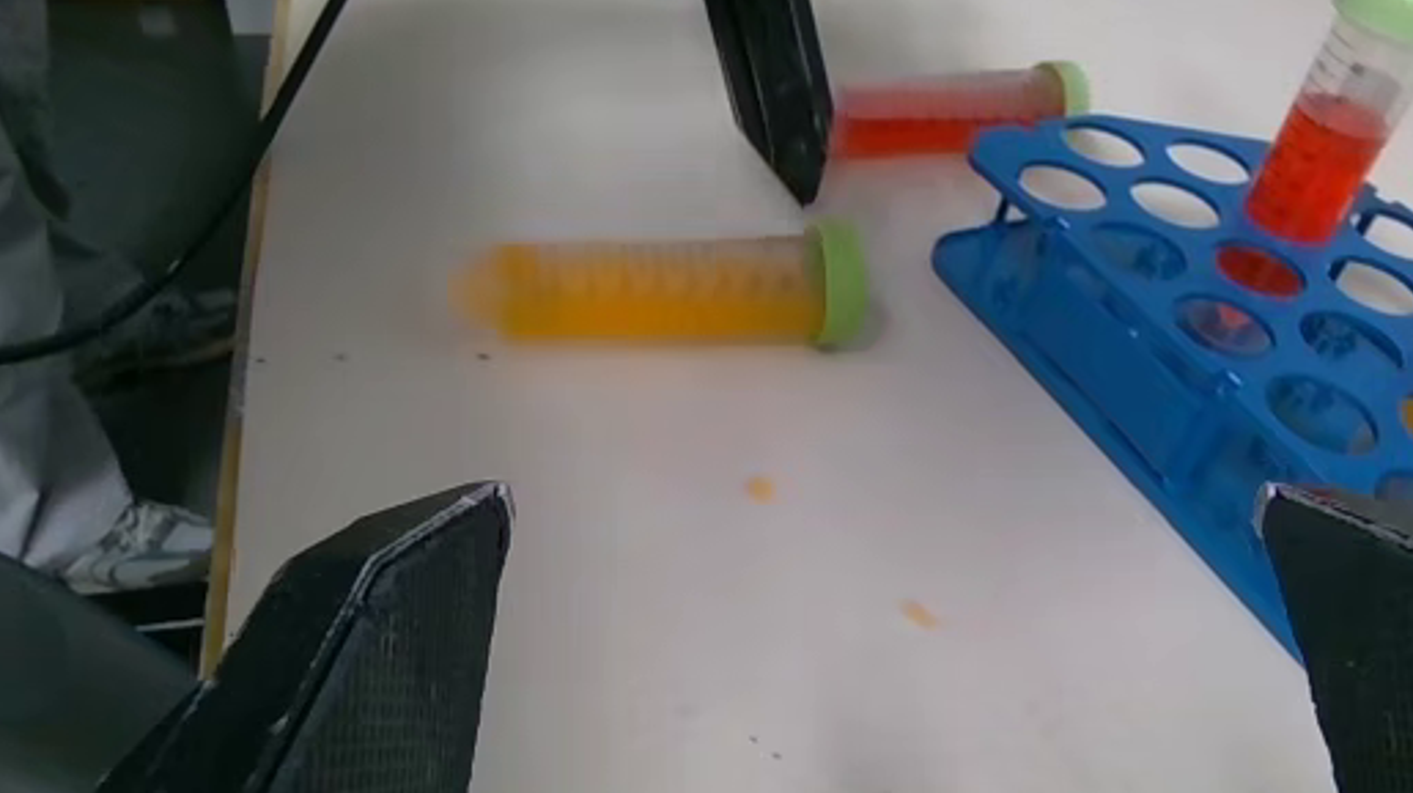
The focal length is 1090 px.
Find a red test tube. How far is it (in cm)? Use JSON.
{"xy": [942, 111], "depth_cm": 38.7}
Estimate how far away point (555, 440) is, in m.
0.276
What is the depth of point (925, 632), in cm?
25.0
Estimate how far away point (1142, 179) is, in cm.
32.9
